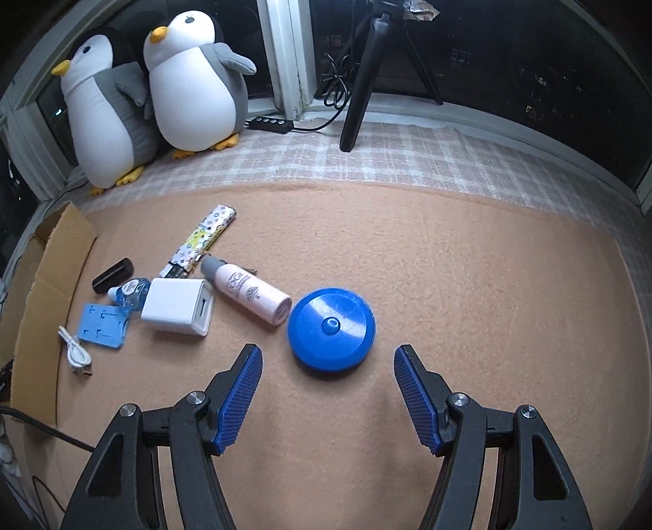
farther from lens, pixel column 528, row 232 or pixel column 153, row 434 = pixel column 528, row 232
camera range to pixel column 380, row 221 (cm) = 19
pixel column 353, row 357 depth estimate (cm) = 13
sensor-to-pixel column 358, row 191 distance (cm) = 21
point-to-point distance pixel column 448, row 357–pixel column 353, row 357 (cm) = 6
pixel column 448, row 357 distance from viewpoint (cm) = 14
